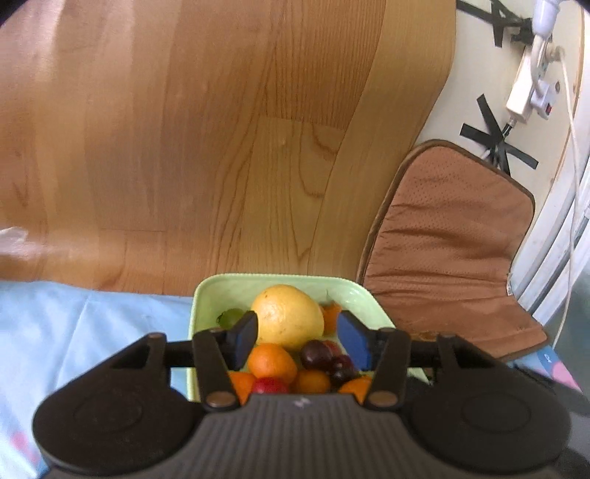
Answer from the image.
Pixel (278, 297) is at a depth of 21.7 cm.
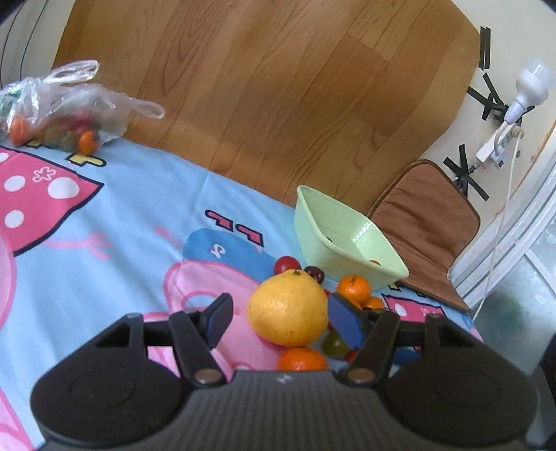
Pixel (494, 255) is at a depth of 60.8 cm.
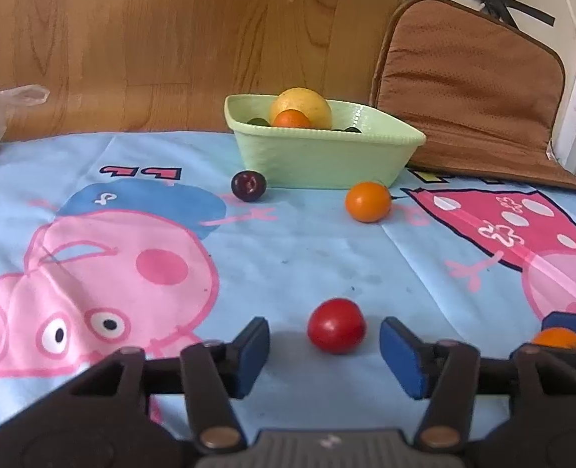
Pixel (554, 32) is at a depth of 46.2 cm.
